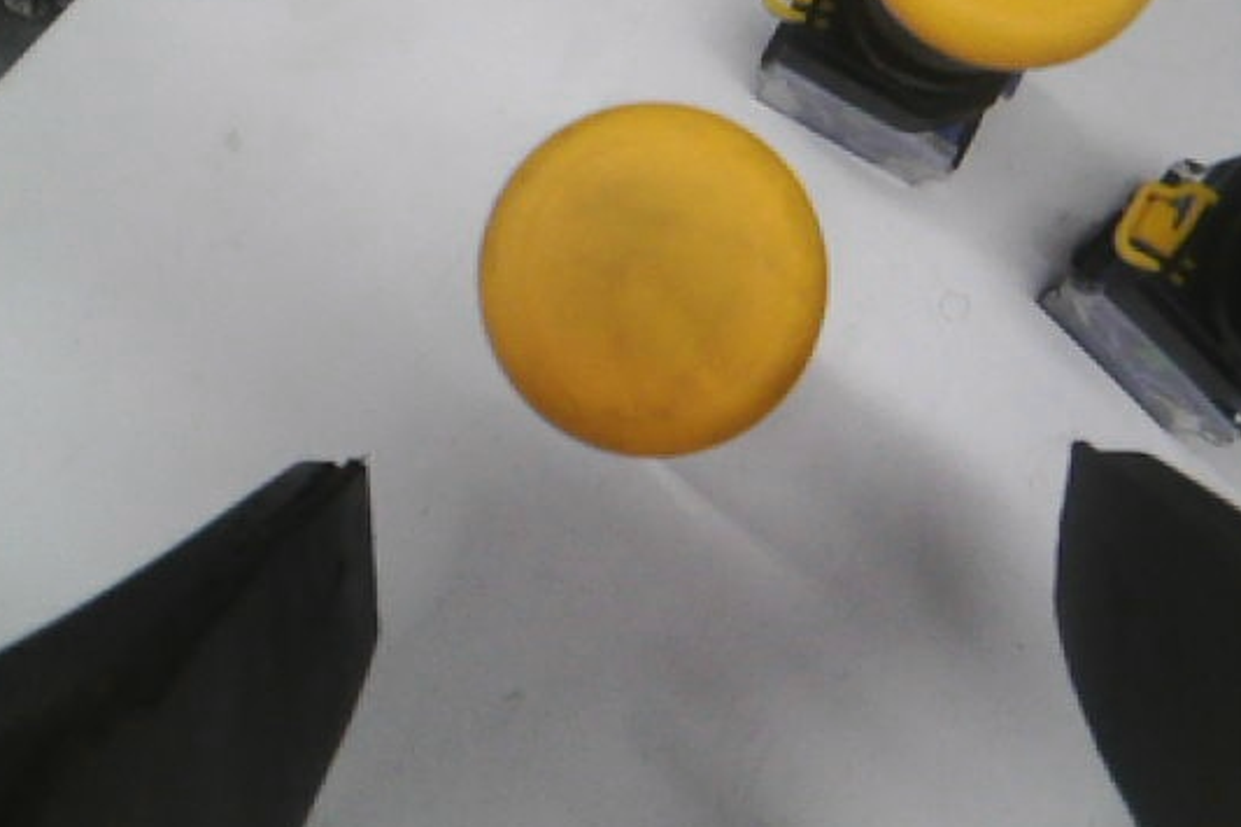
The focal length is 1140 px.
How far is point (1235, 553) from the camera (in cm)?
8.8
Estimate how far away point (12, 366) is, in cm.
18.5
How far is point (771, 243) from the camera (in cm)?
12.4
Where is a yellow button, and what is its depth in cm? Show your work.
Location: (653, 259)
Endpoints: (653, 105), (653, 453)
Size in pixels = 453 - 105 = 348 px
Physical size ≈ 3.8 cm
Distance = focal length · physical size / size in pixels = 1140 · 3.8 / 348 = 12.4 cm
